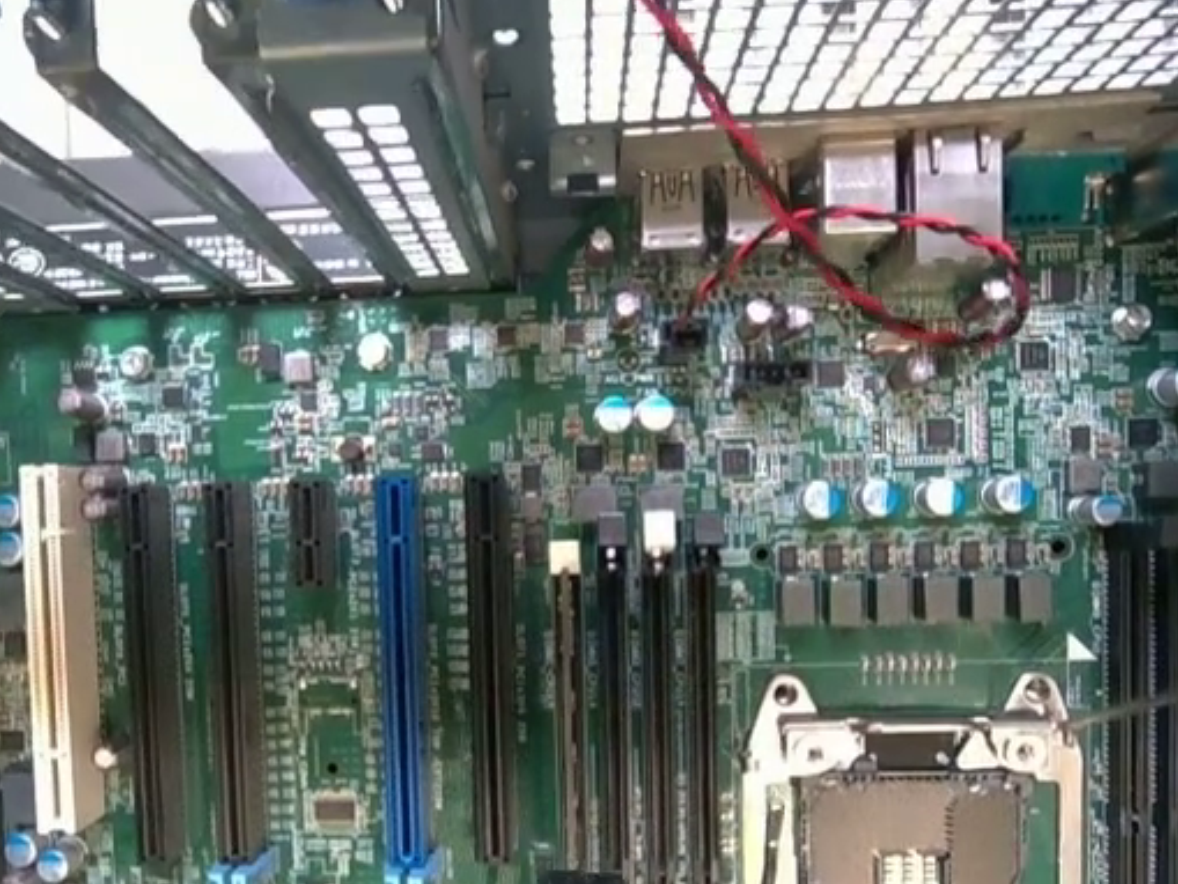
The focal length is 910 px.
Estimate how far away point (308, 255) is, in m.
0.19
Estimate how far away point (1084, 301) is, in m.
0.20
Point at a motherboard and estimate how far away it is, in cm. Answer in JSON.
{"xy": [350, 755], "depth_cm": 22.1}
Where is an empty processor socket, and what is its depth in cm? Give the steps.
Location: (919, 862)
Edges: (741, 867), (1084, 867)
Span in pixels = 1084 - 741 = 343 px
Real span ≈ 7.8 cm
Depth = focal length × real span / span in pixels = 910 × 7.8 / 343 = 20.7 cm
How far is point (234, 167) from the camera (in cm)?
14.1
